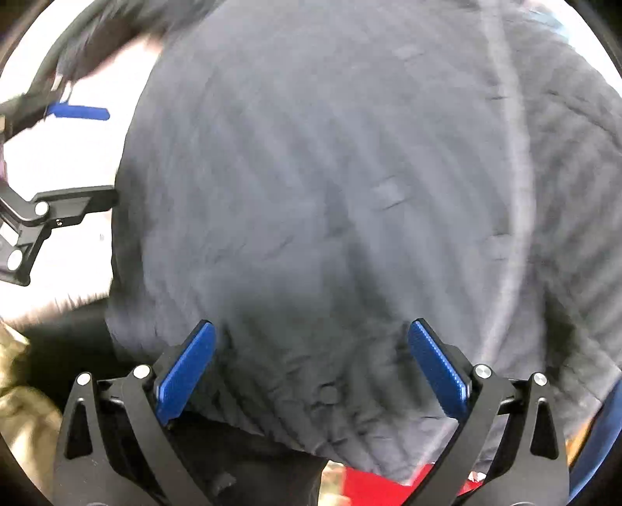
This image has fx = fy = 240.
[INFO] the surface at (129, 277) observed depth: 0.170 metres
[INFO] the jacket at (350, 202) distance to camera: 0.150 metres
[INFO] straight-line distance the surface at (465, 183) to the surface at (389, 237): 0.073 metres
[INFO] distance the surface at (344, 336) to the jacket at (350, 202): 0.088 metres
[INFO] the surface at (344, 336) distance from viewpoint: 0.152 metres
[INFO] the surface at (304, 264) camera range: 0.155 metres
